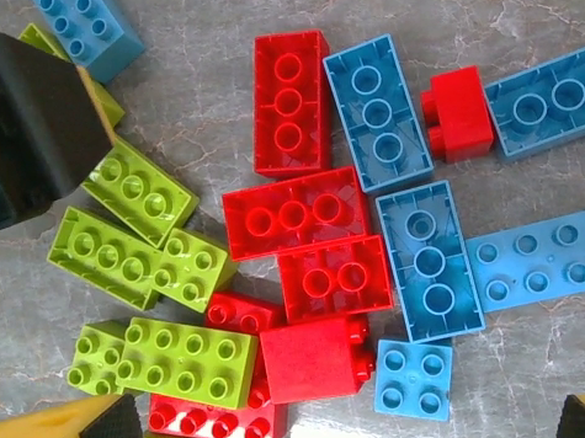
Told to pick the object farther right in the photo, which should the robot choose: the blue lego at pixel x=85, y=19 or the blue brick at pixel x=386, y=140? Return JSON. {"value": "the blue brick"}
If the arm on the image's left takes whichever of the two is further left, which does it take, the blue lego at pixel x=85, y=19 or the blue brick at pixel x=386, y=140? Return JSON. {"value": "the blue lego"}
If you cut the picture in two and binned the half without the lime brick at pixel x=96, y=251, which half, left or right, did you bin? Return JSON. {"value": "right"}
